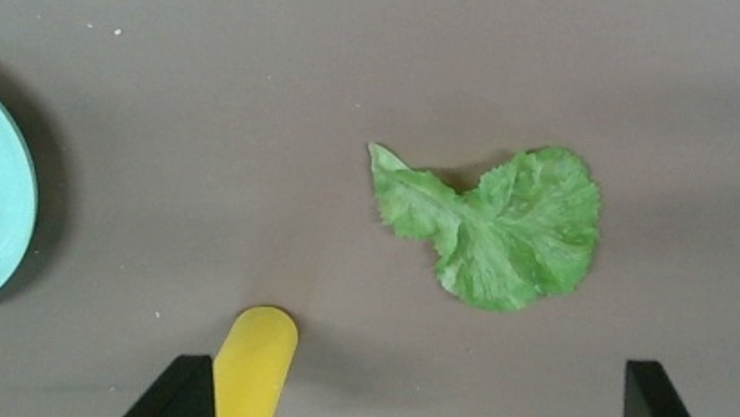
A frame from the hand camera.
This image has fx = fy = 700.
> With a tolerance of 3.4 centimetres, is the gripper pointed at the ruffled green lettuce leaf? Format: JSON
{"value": false}
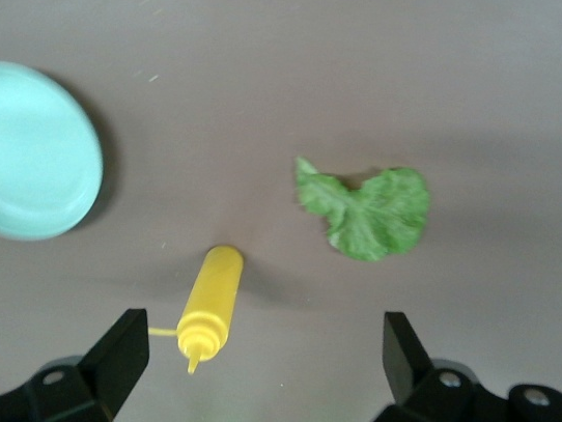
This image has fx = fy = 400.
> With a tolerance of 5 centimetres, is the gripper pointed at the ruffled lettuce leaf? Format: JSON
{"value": false}
